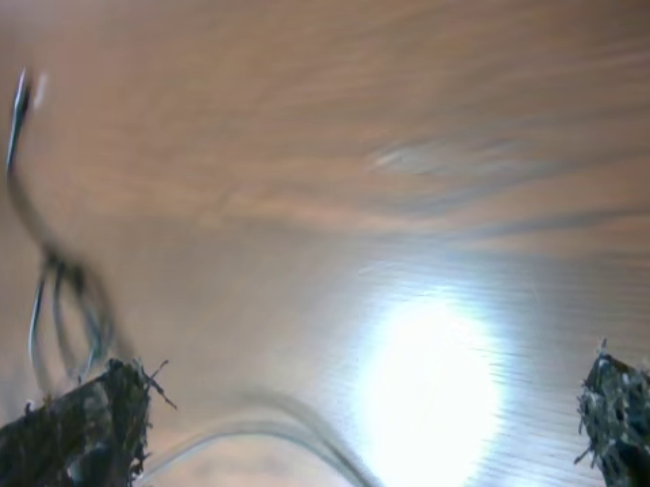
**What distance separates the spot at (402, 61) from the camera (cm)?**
The spot at (402, 61) sits about 22 centimetres away.

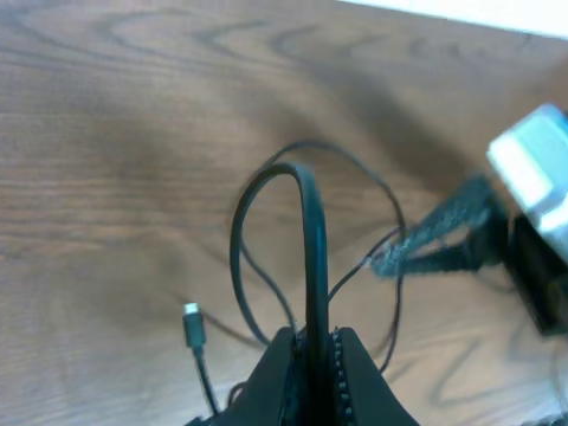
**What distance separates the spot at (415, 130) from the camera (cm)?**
The spot at (415, 130) sits about 55 centimetres away.

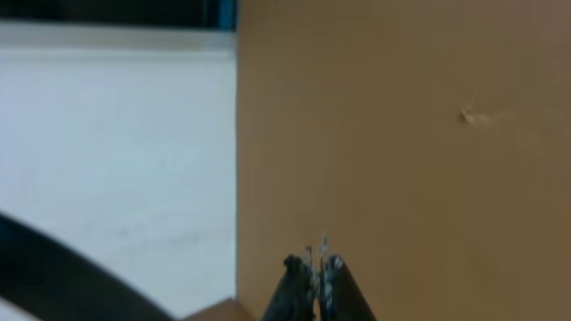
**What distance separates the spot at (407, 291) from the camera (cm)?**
The spot at (407, 291) sits about 34 centimetres away.

